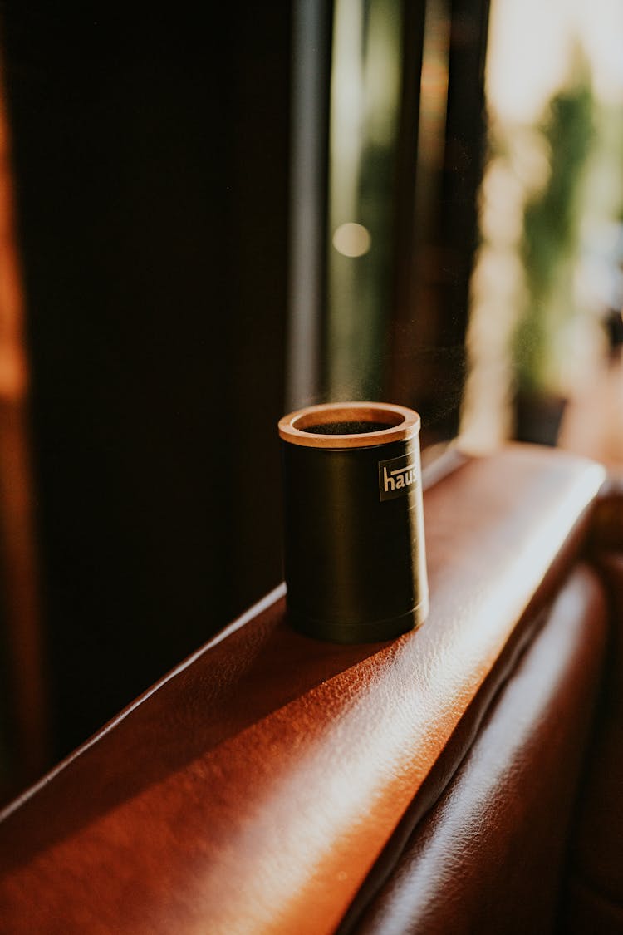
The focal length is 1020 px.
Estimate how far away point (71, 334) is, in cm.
80.6
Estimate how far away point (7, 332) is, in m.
0.785
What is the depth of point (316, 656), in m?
0.525
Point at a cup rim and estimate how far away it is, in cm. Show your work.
Position in the image: (347, 413)
Endpoints: (278, 428), (419, 420)
Size in the image = sqrt((419 - 278)^2 + (428 - 420)^2) = 141 px
Physical size: about 7.6 cm
Distance = focal length * physical size / size in the image = 1020 * 7.6 / 141 = 55.0 cm
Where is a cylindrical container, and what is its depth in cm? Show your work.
Position in the image: (354, 522)
Endpoints: (348, 404), (360, 642)
Size in the image = sqrt((360 - 348)^2 + (642 - 404)^2) = 238 px
Physical size: about 12.3 cm
Distance = focal length * physical size / size in the image = 1020 * 12.3 / 238 = 52.7 cm
